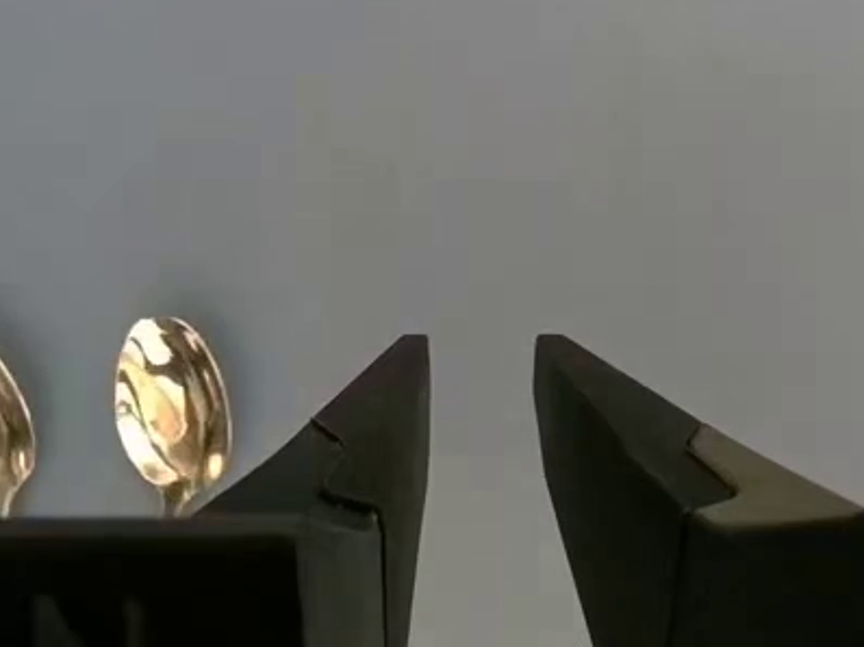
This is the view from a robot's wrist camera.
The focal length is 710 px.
Question: How wide must the gripper open to fit around the metal spoon at (x=170, y=389)?
A) 0.032 m
B) 0.049 m
C) 0.021 m
D) 0.014 m
Answer: A)

